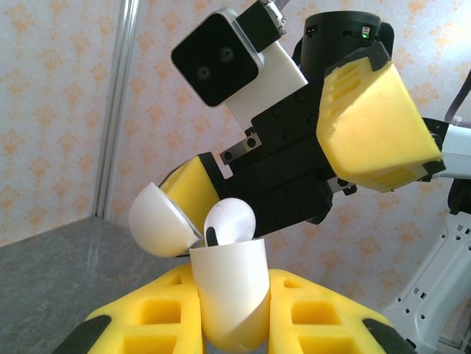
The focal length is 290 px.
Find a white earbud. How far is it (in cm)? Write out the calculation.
Position in the image: (229, 223)
Edge pixels: (204, 224), (255, 217)
Span in pixels = √((255 − 204)² + (224 − 217)²) = 51 px
Physical span ≈ 1.5 cm
Distance from the camera = focal length × physical span / span in pixels = 290 × 1.5 / 51 = 8.5 cm
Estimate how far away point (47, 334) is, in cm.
43.8
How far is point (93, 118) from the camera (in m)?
0.79
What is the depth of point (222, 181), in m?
0.18
